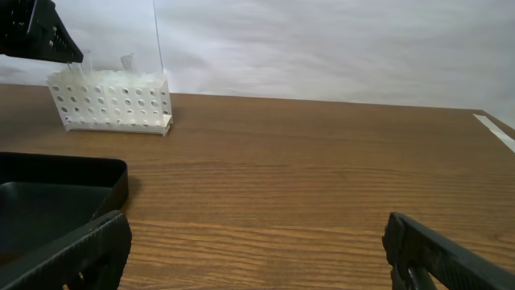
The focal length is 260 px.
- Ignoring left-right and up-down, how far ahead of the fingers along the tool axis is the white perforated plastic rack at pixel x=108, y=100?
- 34.1 centimeters
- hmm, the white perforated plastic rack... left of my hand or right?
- Left
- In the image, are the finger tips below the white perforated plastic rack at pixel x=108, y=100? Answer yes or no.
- Yes
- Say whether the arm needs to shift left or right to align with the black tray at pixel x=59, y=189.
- Left
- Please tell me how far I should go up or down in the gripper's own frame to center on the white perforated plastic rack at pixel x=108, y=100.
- 6.3 centimeters down
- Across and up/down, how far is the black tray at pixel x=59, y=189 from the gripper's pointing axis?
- 25.7 centimeters left and 13.4 centimeters down
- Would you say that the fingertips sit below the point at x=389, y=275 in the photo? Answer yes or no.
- No
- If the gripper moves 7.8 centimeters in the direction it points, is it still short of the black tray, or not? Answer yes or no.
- Yes
